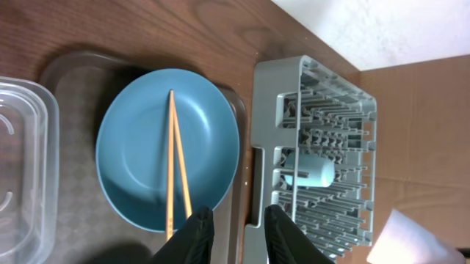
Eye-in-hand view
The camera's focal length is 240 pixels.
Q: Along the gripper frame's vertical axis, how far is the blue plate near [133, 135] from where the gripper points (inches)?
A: Go 2.5 in down.
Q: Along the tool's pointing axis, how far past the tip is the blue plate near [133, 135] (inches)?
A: That'd be 7.7 in.
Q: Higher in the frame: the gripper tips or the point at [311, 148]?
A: The point at [311, 148] is higher in the frame.
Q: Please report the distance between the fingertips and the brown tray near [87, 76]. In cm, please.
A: Approximately 25.5 cm.
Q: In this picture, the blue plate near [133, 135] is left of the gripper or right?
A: I'm going with left.
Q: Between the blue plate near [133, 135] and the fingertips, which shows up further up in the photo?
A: The blue plate near [133, 135] is further up in the photo.
